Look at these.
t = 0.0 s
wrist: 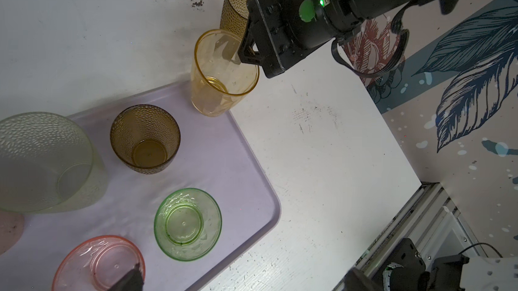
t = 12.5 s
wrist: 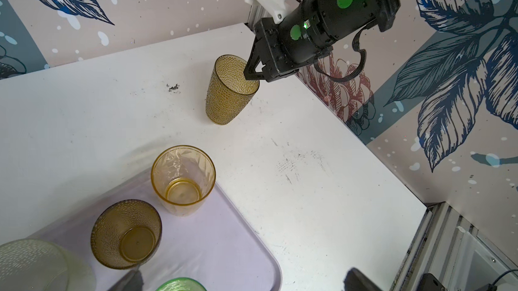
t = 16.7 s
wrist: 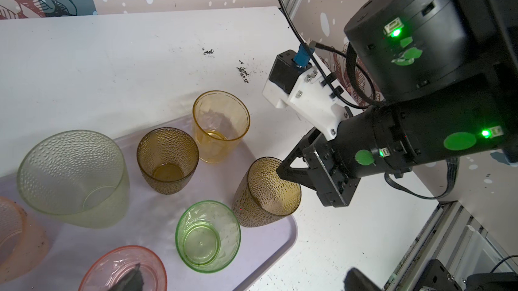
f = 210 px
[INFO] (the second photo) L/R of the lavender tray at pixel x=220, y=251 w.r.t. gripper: left
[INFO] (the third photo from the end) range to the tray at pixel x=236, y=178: 0.35 m
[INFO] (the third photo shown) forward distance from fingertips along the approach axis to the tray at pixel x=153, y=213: 0.17 m
